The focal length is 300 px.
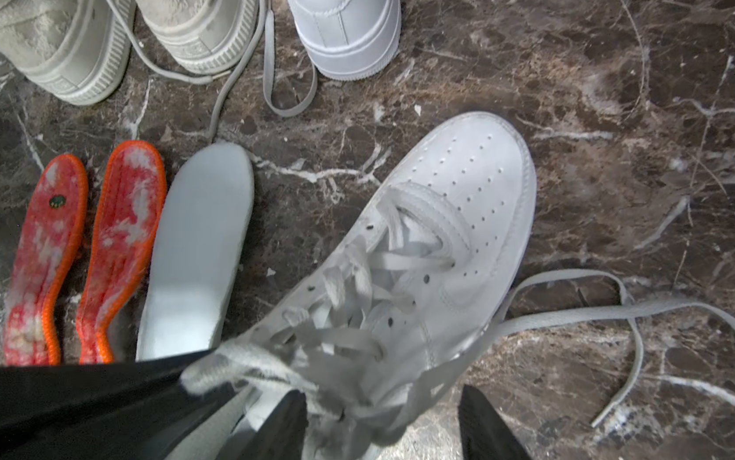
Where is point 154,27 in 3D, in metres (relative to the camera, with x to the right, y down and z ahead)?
(-0.164, -0.146, 0.237)

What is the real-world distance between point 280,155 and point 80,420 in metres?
0.19

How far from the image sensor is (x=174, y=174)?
273 millimetres

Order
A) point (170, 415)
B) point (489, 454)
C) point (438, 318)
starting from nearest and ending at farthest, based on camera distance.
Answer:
point (489, 454)
point (170, 415)
point (438, 318)

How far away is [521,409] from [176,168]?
324 mm

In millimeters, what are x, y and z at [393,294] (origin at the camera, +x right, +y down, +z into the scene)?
(12, 27, 130)

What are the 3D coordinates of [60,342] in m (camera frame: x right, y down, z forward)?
(-0.278, 0.095, 0.276)

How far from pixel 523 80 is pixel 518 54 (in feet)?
0.06

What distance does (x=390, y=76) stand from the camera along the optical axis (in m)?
0.23

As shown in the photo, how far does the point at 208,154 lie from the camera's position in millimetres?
255

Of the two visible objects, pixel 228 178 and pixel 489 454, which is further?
pixel 228 178

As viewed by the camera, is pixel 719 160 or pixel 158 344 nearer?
pixel 719 160

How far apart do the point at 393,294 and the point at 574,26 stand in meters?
0.22

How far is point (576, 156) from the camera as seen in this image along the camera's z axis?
0.635ft

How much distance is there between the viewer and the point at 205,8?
23.0 centimetres

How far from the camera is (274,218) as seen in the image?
0.24m

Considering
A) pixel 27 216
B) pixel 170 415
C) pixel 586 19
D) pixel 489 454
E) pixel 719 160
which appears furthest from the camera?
pixel 27 216

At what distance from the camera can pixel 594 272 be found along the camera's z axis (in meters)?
0.18

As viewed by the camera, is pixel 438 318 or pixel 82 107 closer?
pixel 438 318

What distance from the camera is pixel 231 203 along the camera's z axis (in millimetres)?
240

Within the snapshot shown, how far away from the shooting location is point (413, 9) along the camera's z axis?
237 millimetres

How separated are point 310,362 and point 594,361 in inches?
6.96

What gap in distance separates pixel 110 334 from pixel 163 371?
18.5 cm
